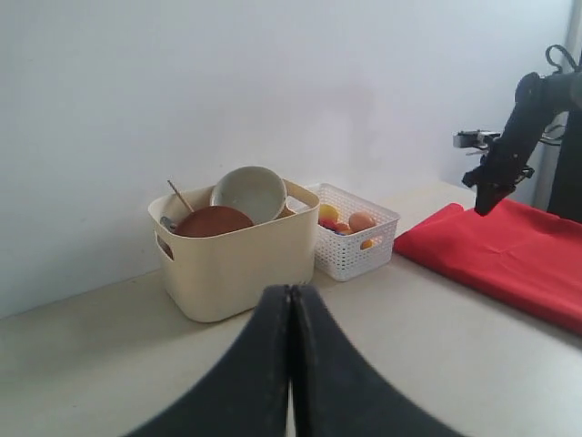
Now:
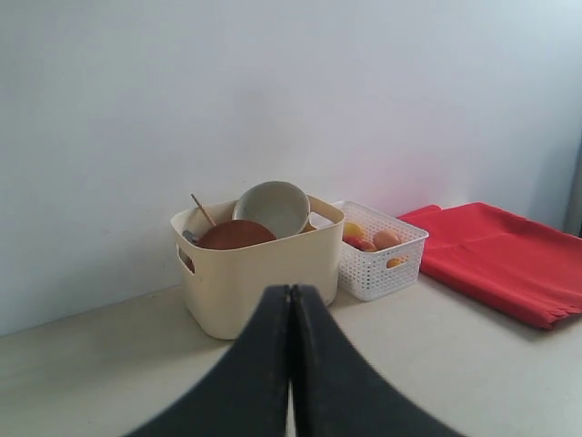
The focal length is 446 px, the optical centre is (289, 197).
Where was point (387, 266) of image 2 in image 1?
[362, 247]
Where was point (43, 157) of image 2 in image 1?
[15, 146]
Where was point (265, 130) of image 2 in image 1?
[241, 115]
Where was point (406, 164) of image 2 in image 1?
[381, 145]
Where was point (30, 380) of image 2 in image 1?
[13, 367]
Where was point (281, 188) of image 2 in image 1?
[257, 173]
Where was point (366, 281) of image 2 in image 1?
[342, 263]
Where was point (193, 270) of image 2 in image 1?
[171, 257]
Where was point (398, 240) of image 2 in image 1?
[373, 222]
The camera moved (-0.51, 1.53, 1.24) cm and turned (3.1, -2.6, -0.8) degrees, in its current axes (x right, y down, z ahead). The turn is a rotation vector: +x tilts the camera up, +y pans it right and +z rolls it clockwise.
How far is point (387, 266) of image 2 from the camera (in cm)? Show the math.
Same point in image 1: (362, 247)
Lens distortion: small
With the camera's turn undone = (362, 247) rotated by (-3.1, 2.6, 0.8) degrees = (383, 273)
Parallax in y = 273 - 266 = 7 px, too small to triangulate
Depth ≈ 71.5 cm
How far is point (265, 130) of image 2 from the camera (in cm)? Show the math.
Same point in image 1: (241, 115)
Lens distortion: small
With the camera's turn undone = (241, 115) rotated by (-3.1, 2.6, 0.8) degrees = (263, 139)
Parallax in y = 139 - 130 = 9 px, too small to triangulate
Depth ≈ 76.2 cm
